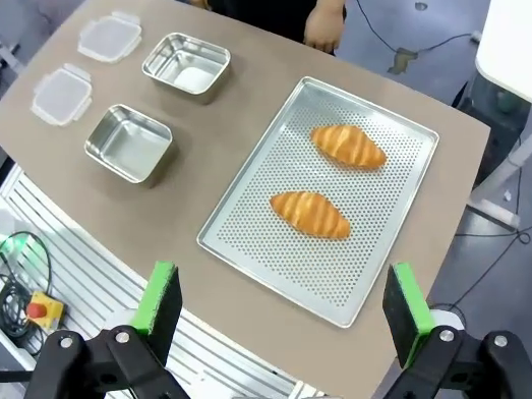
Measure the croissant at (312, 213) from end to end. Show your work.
Physical span: about 14.1 cm
Edge pixels: (276, 195), (349, 232)
Span in the image = sqrt((349 - 276)^2 + (232 - 195)^2) = 82 px
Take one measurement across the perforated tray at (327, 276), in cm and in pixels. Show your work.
Physical span: about 31.0 cm
Edge pixels: (248, 156), (397, 235)
Span in the image = sqrt((397 - 248)^2 + (235 - 156)^2) = 169 px
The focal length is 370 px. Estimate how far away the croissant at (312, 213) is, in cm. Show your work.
Depth = focal length * physical span / span in the image = 370 * 14.1 / 82 = 63.6 cm
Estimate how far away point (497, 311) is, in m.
1.294
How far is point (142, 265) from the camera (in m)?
0.634
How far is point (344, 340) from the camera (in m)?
0.554
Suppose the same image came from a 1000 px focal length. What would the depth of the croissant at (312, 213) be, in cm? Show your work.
Depth = focal length * physical span / span in the image = 1000 * 14.1 / 82 = 172.0 cm
